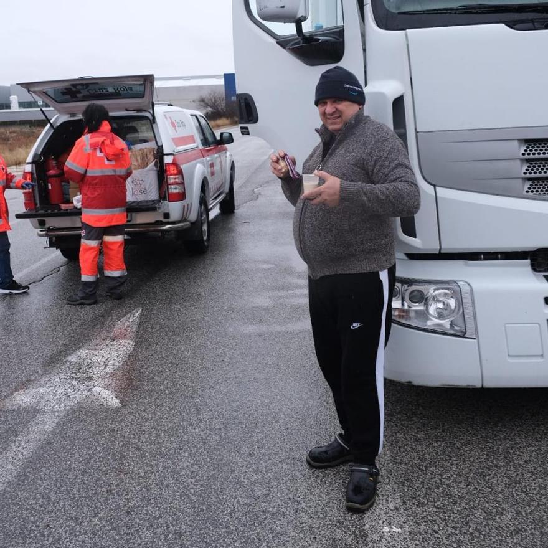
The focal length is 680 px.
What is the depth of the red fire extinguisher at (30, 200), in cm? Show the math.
Edges: (28, 189), (30, 210)
Physical span ≈ 24.3 cm
Apparent span = √((30 - 28)² + (210 - 189)²) = 21 px
Depth = focal length · physical span / apparent span = 680 · 24.3 / 21 = 786.9 cm
